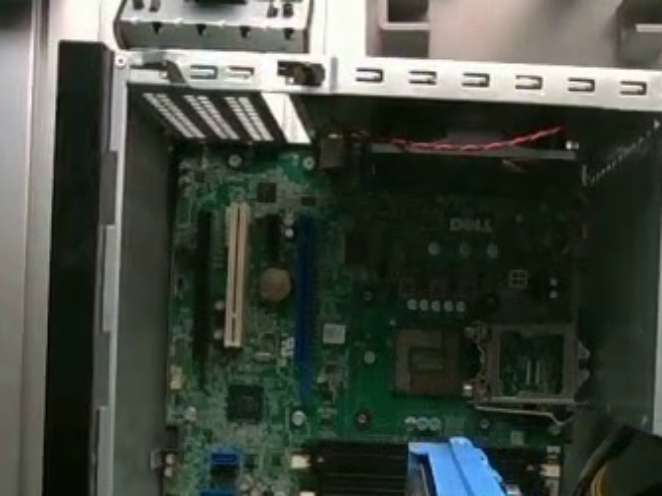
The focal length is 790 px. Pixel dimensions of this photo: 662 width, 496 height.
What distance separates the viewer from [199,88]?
341 mm

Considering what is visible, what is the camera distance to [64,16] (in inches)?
21.03

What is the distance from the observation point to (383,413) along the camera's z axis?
47.0 centimetres

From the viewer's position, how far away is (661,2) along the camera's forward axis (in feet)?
1.522

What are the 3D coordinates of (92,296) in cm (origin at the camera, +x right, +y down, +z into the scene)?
(-9.7, 2.1, 33.4)

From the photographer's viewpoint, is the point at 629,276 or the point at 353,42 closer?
the point at 629,276

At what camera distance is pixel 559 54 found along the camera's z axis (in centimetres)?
49.8

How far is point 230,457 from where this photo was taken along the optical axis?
1.539 ft

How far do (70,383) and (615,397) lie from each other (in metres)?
0.258

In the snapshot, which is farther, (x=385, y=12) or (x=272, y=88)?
(x=385, y=12)

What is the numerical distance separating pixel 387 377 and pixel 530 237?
12.2 centimetres

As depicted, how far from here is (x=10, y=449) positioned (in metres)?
0.507

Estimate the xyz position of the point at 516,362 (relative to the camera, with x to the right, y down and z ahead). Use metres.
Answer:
(0.112, 0.069, 0.463)

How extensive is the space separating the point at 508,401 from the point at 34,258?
30.9 cm

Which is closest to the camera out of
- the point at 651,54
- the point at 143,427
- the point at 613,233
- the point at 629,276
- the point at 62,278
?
the point at 62,278

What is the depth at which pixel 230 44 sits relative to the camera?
1.267ft

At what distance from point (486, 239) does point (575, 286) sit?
0.062 m

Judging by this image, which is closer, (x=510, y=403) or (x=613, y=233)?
(x=613, y=233)

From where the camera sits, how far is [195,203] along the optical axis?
494mm

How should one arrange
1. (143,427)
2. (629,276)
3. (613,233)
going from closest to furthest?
(629,276), (613,233), (143,427)

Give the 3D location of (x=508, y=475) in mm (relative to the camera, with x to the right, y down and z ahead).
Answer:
(107, 137, 456)

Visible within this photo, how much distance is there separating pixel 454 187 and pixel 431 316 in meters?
0.079

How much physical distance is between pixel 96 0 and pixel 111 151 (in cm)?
22.9
